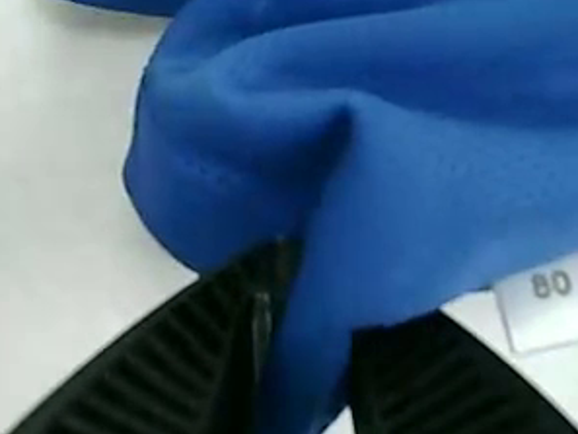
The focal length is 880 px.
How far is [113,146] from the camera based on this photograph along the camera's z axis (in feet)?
0.608

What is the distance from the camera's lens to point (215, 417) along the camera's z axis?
0.334 feet

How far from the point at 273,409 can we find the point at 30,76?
95 mm

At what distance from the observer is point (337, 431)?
0.199 metres

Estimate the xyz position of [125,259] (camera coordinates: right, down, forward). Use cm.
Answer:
(-3.5, 0.9, 19.4)

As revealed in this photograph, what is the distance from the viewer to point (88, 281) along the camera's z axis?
197mm

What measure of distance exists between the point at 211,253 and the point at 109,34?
57mm

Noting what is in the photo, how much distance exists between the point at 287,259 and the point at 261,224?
0.012 meters

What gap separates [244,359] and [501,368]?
0.033m

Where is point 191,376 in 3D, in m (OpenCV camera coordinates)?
(-0.011, 0.018, 0.105)

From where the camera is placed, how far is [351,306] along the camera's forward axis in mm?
117

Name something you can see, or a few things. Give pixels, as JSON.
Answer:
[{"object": "white size tag", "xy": [561, 302]}]

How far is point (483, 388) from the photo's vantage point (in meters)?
0.103

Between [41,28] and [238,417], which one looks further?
[41,28]

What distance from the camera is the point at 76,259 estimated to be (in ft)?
0.643

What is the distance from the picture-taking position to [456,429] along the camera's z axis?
97 millimetres

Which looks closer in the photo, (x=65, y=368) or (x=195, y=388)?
(x=195, y=388)
